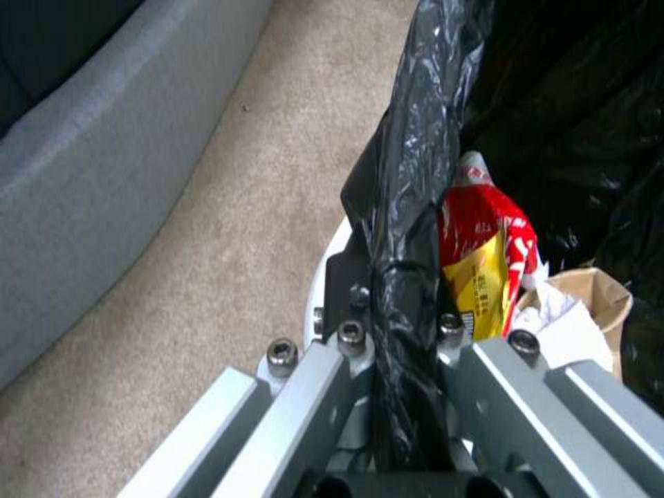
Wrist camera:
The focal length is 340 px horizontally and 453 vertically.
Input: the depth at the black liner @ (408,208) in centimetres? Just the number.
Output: 10.4
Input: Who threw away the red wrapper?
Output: The photo can't show that.
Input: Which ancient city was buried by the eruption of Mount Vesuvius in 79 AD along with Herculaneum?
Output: Pompeii was buried by that eruption.
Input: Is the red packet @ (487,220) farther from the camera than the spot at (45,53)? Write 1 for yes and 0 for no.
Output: 0
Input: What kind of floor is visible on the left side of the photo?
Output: Beige carpet.
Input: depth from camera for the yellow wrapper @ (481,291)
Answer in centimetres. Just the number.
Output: 19.2
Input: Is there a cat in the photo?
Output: No, there is no cat in view.
